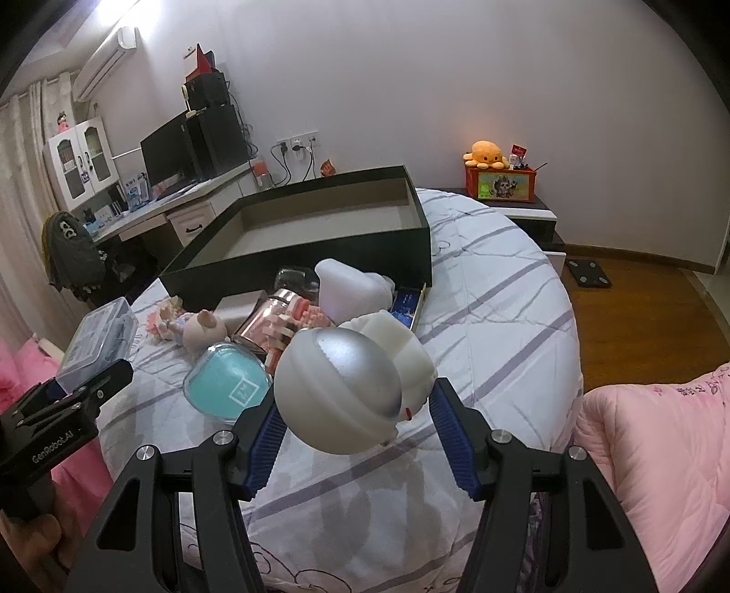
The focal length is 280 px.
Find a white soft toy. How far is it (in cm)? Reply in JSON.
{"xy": [414, 365], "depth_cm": 9.9}
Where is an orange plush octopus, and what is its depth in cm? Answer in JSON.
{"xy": [485, 155], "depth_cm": 100.0}
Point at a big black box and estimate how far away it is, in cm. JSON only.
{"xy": [363, 219], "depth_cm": 37.4}
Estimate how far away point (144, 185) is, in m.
1.527
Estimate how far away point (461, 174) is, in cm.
126.5
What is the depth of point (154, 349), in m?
0.242
